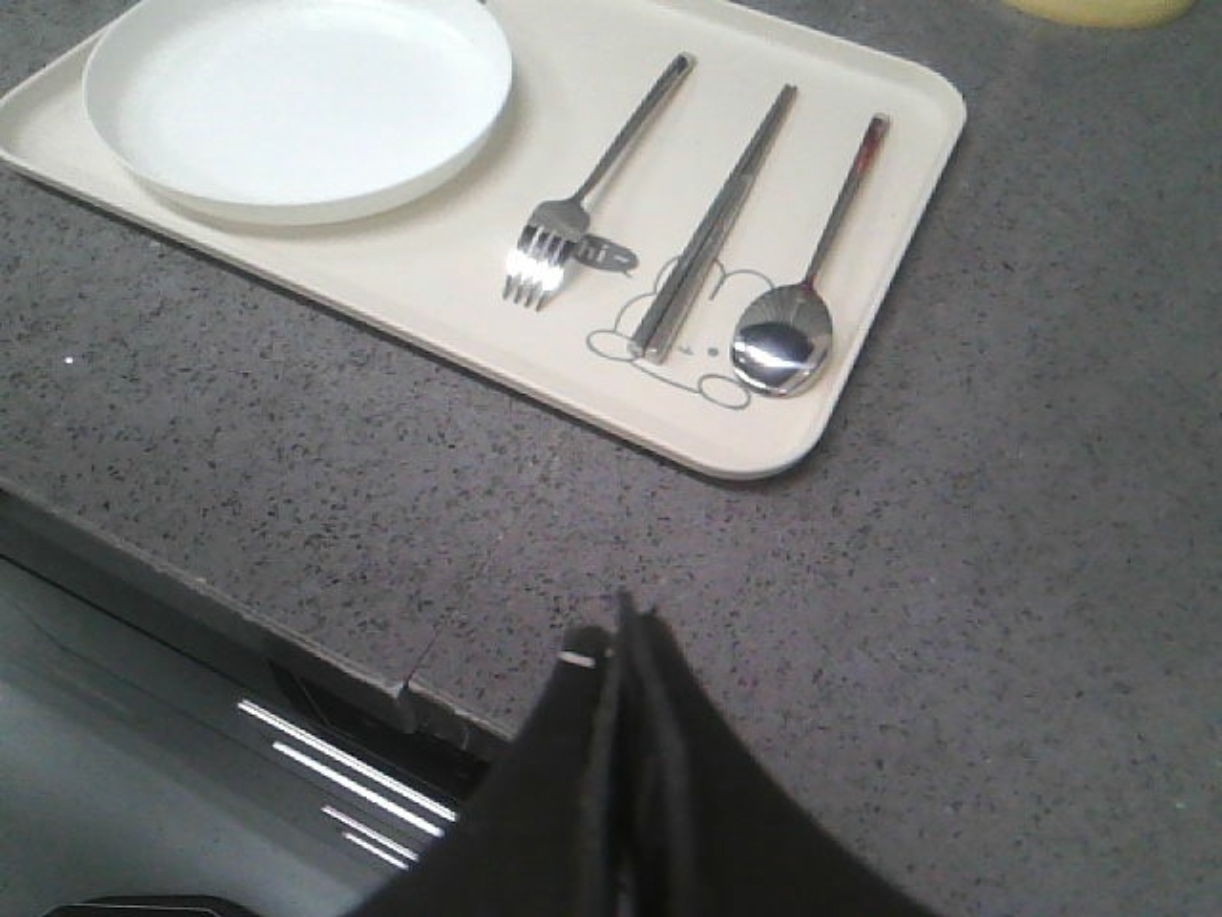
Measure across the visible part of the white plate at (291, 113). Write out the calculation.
True size ~ 17.7 cm
Edge pixels: (86, 112), (499, 112)
Apparent size = 499 - 86 = 413 px
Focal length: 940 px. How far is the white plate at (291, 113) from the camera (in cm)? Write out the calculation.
Depth = focal length * true size / apparent size = 940 * 17.7 / 413 = 40.3 cm
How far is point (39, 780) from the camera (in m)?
1.003
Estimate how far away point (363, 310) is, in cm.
36.2
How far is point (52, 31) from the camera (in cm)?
46.5
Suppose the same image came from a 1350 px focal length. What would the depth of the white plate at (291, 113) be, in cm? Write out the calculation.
Depth = focal length * true size / apparent size = 1350 * 17.7 / 413 = 57.9 cm
